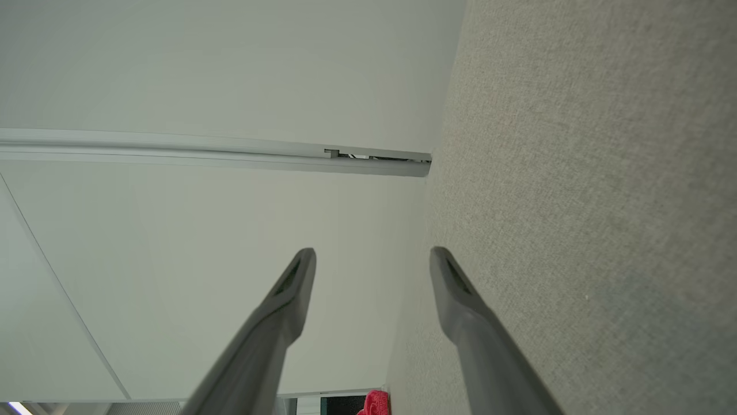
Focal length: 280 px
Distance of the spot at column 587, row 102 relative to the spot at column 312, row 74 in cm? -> Roughly 57.3 cm in a straight line.
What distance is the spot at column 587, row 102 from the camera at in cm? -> The spot at column 587, row 102 sits about 13.4 cm away.
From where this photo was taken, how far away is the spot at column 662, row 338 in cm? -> It's about 10.0 cm away.
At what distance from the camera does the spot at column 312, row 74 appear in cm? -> Somewhere near 59.1 cm.
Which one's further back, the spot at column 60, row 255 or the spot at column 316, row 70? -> The spot at column 60, row 255 is more distant.
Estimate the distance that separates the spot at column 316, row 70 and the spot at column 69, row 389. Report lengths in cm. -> The distance is about 147.5 cm.
